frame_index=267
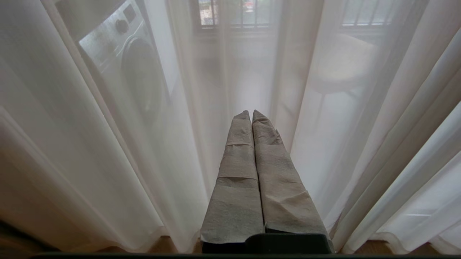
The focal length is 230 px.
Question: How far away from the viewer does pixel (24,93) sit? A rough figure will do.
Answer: Approximately 21 inches.

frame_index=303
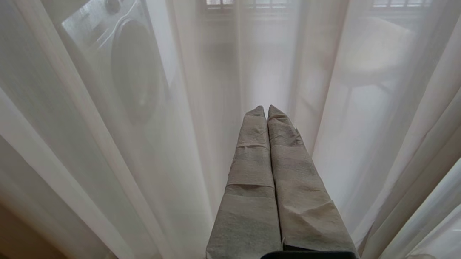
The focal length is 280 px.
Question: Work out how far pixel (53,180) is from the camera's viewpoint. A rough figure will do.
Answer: 30 inches from the camera.

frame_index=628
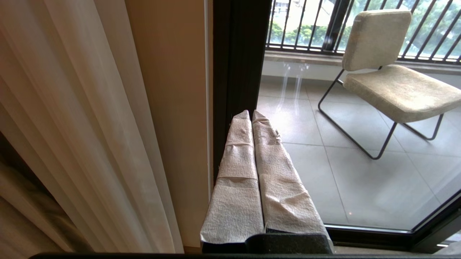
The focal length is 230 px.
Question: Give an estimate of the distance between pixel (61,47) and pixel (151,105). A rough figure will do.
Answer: They're about 8 inches apart.

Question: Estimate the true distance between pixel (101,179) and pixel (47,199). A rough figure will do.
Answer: 12 inches or so.

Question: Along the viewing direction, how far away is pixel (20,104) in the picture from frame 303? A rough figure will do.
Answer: I'd say 25 inches.

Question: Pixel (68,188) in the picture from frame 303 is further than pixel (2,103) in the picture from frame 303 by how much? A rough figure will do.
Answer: It's 8 inches deeper.

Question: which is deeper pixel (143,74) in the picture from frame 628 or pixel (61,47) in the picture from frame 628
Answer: I think pixel (143,74) in the picture from frame 628.

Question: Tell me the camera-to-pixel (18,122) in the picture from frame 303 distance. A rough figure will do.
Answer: 26 inches, roughly.

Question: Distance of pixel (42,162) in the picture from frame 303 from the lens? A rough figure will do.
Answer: Looks like 28 inches.

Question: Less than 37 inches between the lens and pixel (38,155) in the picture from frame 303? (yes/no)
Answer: yes

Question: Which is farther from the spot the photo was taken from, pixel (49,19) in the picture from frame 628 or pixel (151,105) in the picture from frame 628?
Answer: Farther: pixel (151,105) in the picture from frame 628

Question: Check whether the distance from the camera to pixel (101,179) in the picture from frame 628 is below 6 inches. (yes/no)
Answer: no

